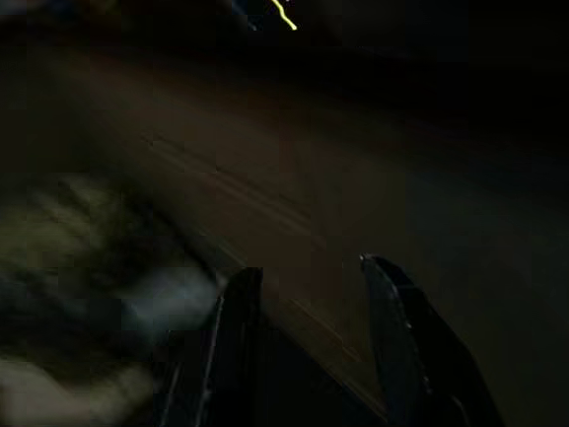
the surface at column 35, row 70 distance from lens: 32.2 inches
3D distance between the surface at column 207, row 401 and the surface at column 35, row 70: 38.1 inches
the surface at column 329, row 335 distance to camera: 21.1 inches
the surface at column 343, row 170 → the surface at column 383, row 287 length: 7.8 inches
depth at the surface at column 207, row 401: 2.5 inches
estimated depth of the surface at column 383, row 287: 3.7 inches
